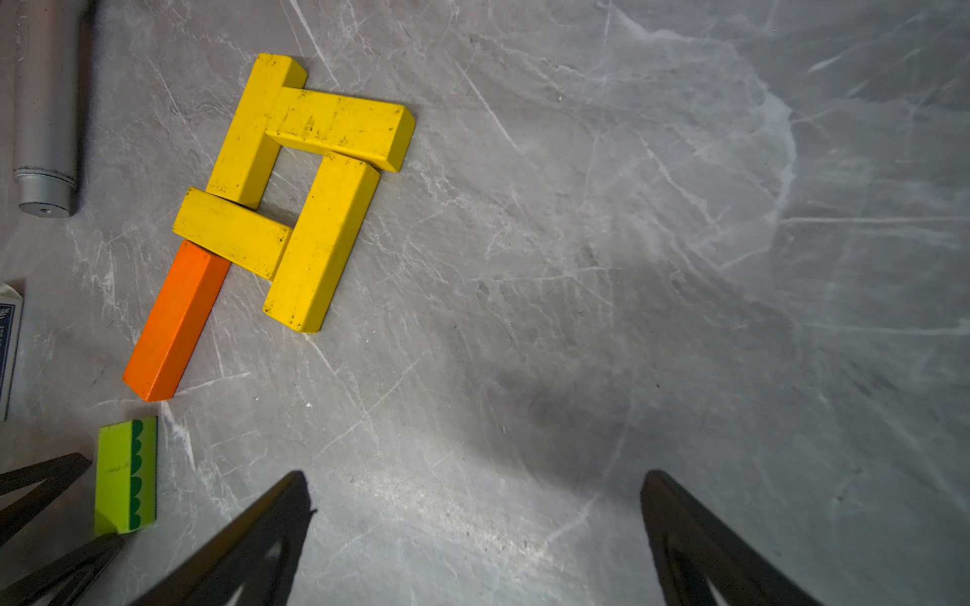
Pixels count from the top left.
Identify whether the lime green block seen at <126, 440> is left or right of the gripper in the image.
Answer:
Left, no doubt.
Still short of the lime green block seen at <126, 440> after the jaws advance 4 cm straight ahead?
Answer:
Yes.
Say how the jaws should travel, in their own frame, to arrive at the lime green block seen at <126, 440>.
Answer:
Move the gripper 20.6 cm to the left, 7.2 cm down and 7.9 cm forward.
